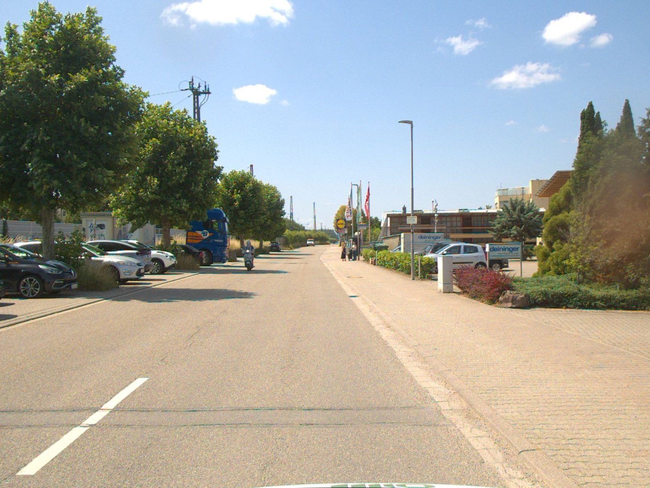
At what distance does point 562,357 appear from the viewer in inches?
339

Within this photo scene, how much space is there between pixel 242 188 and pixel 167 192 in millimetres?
35784

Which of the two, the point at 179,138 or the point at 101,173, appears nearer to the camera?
the point at 101,173

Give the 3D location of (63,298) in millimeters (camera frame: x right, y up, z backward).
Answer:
(-7028, -1394, -17878)

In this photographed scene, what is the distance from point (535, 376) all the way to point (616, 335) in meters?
4.14

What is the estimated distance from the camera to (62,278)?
58.9ft

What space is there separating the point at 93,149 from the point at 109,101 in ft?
5.45

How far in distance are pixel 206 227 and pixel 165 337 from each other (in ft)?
111

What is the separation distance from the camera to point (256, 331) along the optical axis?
11.4 metres

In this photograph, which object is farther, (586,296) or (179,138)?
(179,138)

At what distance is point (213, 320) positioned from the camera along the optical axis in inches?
520

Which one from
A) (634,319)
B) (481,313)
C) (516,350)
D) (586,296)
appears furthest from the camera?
(586,296)

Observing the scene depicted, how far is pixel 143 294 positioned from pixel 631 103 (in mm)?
15625

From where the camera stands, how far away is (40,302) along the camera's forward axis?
659 inches

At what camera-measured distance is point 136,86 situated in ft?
68.1

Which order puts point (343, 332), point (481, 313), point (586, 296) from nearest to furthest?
point (343, 332) → point (481, 313) → point (586, 296)

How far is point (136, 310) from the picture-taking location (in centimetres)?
1531

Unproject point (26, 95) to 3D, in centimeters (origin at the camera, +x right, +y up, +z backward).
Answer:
(-868, 410, -1939)

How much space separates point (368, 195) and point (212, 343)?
218ft

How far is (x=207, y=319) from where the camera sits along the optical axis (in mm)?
13363

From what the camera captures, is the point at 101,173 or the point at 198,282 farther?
the point at 198,282

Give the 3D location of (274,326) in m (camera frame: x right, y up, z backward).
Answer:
(-0.94, -1.46, -12.18)

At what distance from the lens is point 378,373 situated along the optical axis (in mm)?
7760
